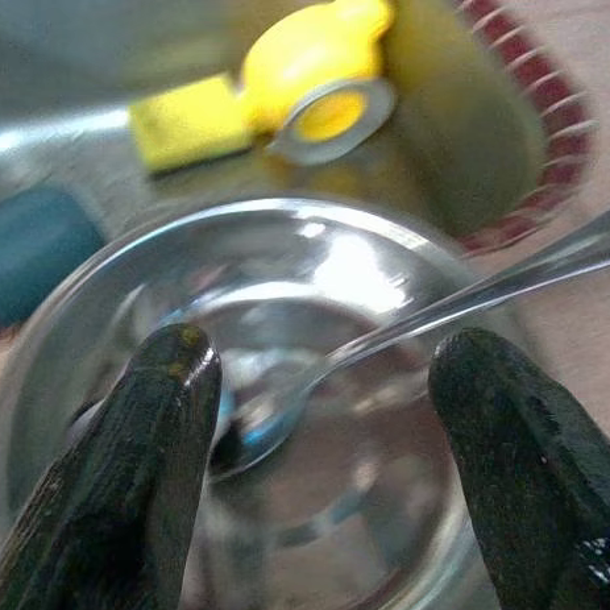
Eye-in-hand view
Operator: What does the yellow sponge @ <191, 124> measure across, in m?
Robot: Roughly 0.09 m.
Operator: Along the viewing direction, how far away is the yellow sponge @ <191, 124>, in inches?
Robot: It's roughly 16 in from the lens.
